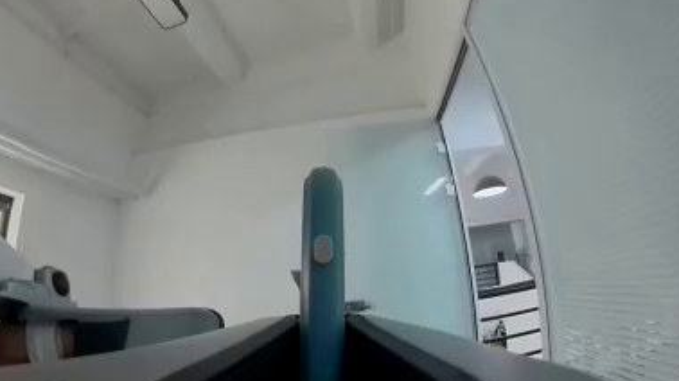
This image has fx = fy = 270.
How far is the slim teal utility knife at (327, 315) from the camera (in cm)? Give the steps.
Actual size ~ 1.6 cm
Edge pixels: (300, 315), (345, 315)
Size in the image = 345 - 300 = 45 px
Distance = focal length * actual size / size in the image = 270 * 1.6 / 45 = 9.6 cm
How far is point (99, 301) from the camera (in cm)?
202.2
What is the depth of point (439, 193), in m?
1.95
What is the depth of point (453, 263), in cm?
177.4
